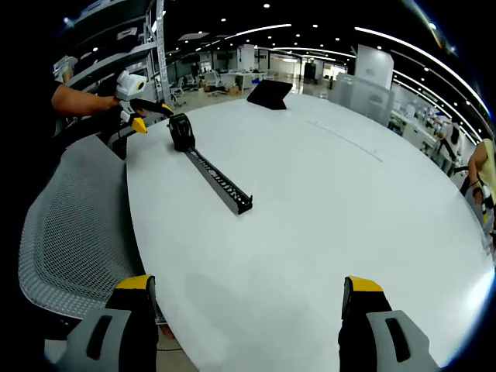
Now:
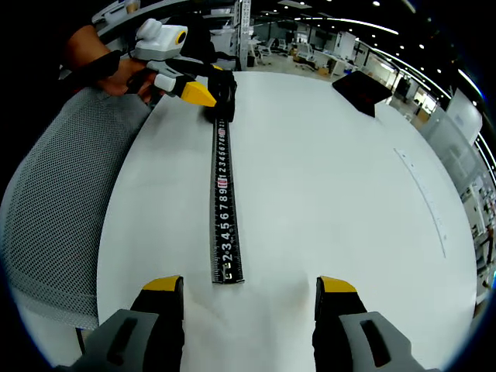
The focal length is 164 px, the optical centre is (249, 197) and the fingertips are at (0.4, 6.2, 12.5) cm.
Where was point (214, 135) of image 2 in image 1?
[189, 157]
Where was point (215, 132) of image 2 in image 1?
[190, 155]
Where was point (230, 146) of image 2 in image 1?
[207, 162]
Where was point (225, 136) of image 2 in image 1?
[198, 156]
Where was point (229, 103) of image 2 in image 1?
[190, 136]
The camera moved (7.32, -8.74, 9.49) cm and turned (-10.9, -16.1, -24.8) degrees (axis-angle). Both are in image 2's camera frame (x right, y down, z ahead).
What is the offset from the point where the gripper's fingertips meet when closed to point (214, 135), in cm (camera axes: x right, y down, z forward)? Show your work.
In image 1: (189, 157)
Lens distortion: small
With the camera's turn undone = (189, 157) rotated by (10.9, 16.1, 24.8) degrees = (263, 113)
Shift in x = 263 - 214 = 49 px
Pixels from centre = 263 - 249 = 14 px
Depth = (focal length × move right - pixels from centre × move ahead) / shift = (164 × 7.32 - 14 × 9.49) / 49 = (1200.48 - 132.86) / 49 = 1067.62 / 49 = 21.8 cm
Right of the camera ≈ -5.0 cm
Down from the camera ≈ -8.8 cm
Offset = (right, down, depth) - fingertips = (-5.0, -8.8, 21.8) - (0.4, 6.2, 12.5) = (-5.4, -15.0, 9.3) cm
Is that point where the fingertips would close? no
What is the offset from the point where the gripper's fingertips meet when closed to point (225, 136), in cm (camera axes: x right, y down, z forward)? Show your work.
In image 1: (198, 156)
Lens distortion: small
With the camera's turn undone = (198, 156) rotated by (10.9, 16.1, 24.8) degrees = (272, 114)
Shift in x = 272 - 225 = 47 px
Pixels from centre = 272 - 249 = 23 px
Depth = (focal length × move right - pixels from centre × move ahead) / shift = (164 × 7.32 - 23 × 9.49) / 47 = (1200.48 - 218.27) / 47 = 982.21 / 47 = 20.9 cm
Right of the camera ≈ -3.3 cm
Down from the camera ≈ -8.1 cm
Offset = (right, down, depth) - fingertips = (-3.3, -8.1, 20.9) - (0.4, 6.2, 12.5) = (-3.7, -14.3, 8.4) cm
Is that point where the fingertips would close? no
